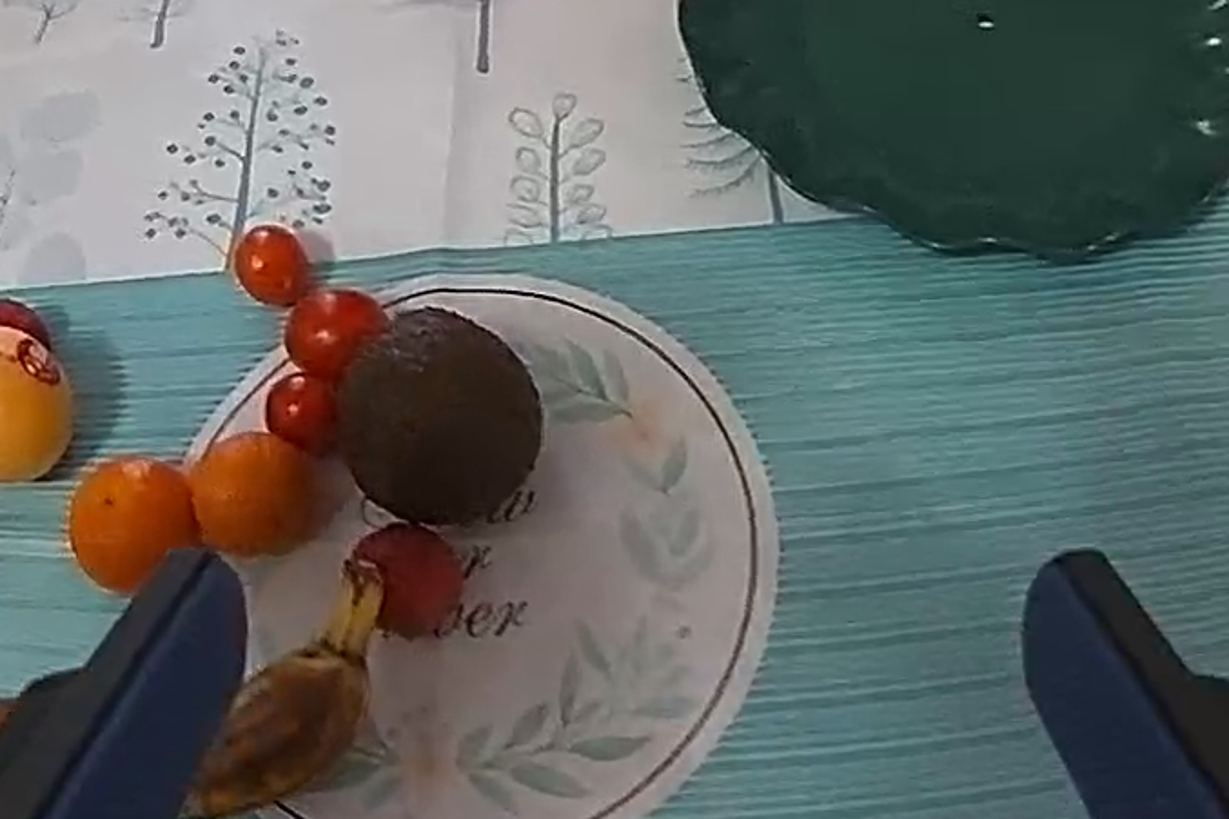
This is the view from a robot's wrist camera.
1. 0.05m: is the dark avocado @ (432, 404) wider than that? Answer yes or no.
yes
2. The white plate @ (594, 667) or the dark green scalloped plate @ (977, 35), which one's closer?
the white plate
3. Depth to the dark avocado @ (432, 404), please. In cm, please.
approximately 31.4cm
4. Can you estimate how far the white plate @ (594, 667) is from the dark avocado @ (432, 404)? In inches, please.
approximately 3.6in
